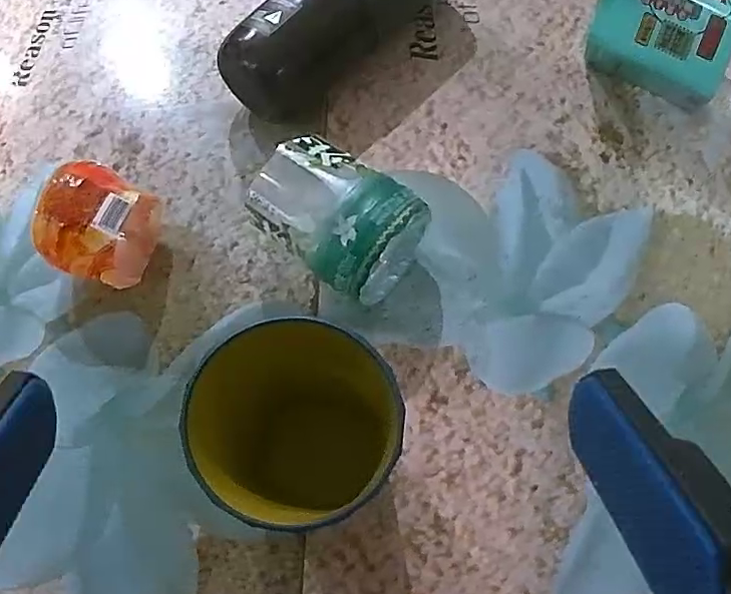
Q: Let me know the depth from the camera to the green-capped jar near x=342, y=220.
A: ~29.0 centimeters
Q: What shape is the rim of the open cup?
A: Round
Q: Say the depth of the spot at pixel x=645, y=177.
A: ~36.2 centimeters
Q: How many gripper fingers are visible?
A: Two gripper fingers are visible.
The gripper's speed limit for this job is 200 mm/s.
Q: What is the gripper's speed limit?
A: The gripper's speed limit is 200 mm/s.
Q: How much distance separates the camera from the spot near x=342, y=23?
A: ~34.0 centimeters
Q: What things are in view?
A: An open cup with a yellow inside, an orange wrapped item, a green-and-clear item, a dark bottle-like object, a teal container and two blue gripper fingers are on or above a speckled, flower-patterned surface.
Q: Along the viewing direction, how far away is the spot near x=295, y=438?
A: ~29.6 centimeters
